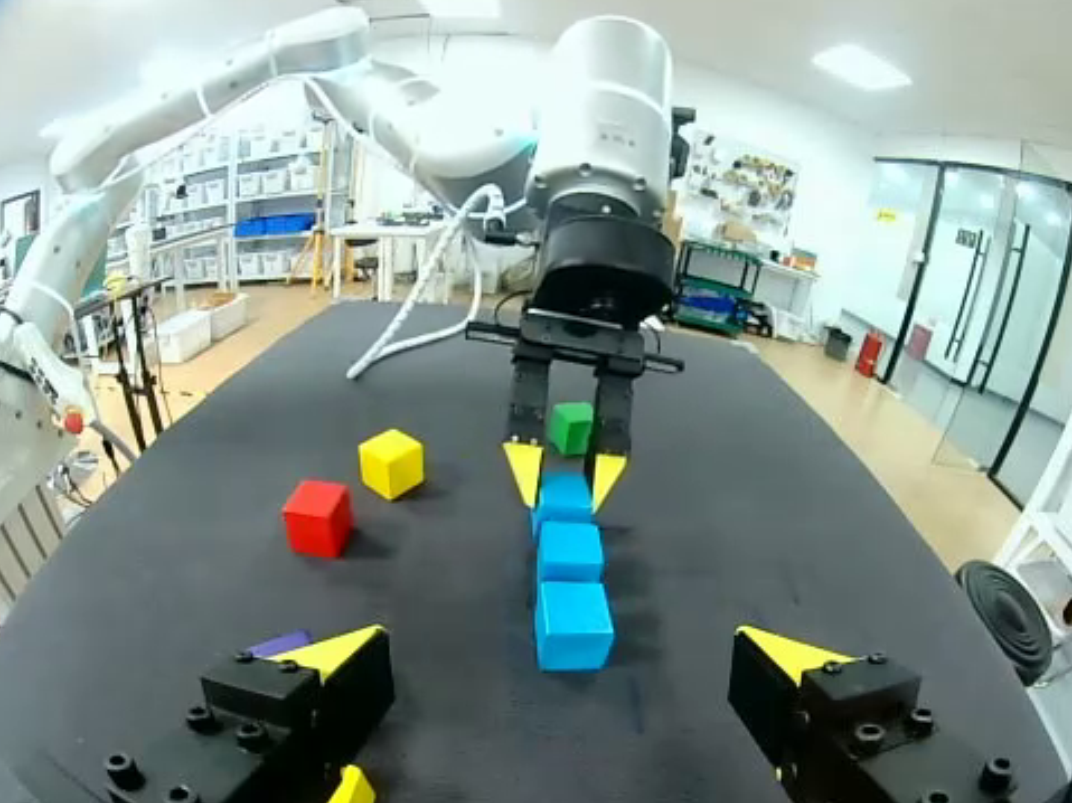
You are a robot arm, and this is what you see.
In the robot's view, is the blue cube at 571,613 narrower than 2 cm?
[a] No [b] Yes
Answer: [a]
to bring the green cube at 571,419 to the blue cube at 571,613, closer to camera or farther from camera?
[a] farther [b] closer
Answer: [b]
So in this shot, is the yellow cube at 392,457 right or left of the green cube at 571,419?
[a] left [b] right
Answer: [a]
When the red cube at 318,508 is moved to the blue cube at 571,613, does it go right or left in the photo?
[a] right [b] left
Answer: [a]
In image coordinates, must the blue cube at 571,613 move up or down to reach the yellow cube at 392,457?
[a] down [b] up
Answer: [b]
The red cube at 318,508 is the target. Does the green cube at 571,419 need to go farther from the camera or closer to it to reach it? Select one.
[a] closer [b] farther
Answer: [a]
In the displayed image, does the green cube at 571,419 lie down or up relative to the blue cube at 571,613?
[a] down [b] up
Answer: [b]
